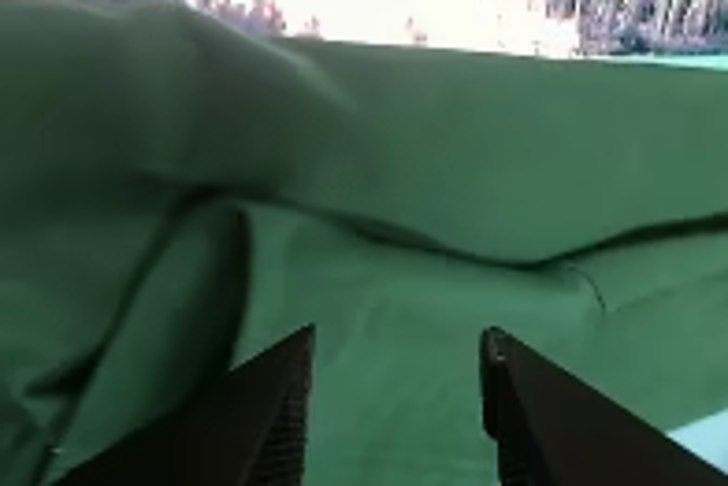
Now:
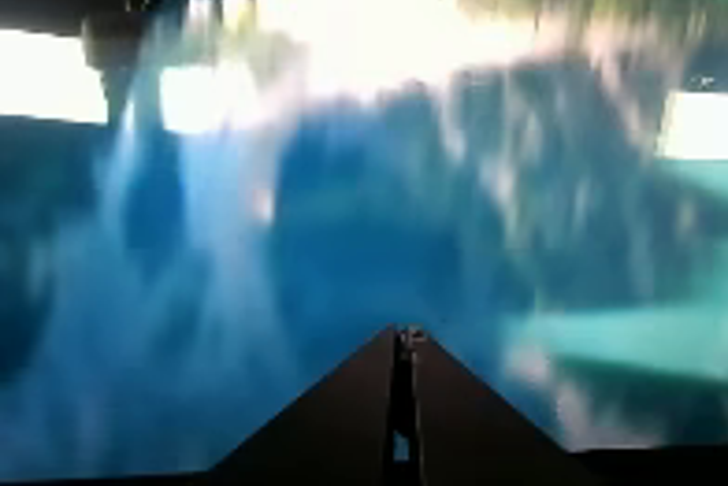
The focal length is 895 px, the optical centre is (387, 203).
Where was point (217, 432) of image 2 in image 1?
out of view
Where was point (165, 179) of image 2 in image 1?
out of view
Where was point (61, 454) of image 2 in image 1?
out of view
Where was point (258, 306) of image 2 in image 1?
out of view
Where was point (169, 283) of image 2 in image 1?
out of view
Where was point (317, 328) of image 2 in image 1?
out of view
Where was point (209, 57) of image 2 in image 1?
out of view
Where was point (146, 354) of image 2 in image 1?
out of view
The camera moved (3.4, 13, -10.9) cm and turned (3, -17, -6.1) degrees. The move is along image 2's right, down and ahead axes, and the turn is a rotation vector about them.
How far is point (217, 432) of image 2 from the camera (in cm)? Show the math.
Same point in image 1: out of view, so can't triangulate
Estimated depth ≈ 51.3 cm
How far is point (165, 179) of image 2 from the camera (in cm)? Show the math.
Same point in image 1: out of view, so can't triangulate
Estimated depth ≈ 45.8 cm
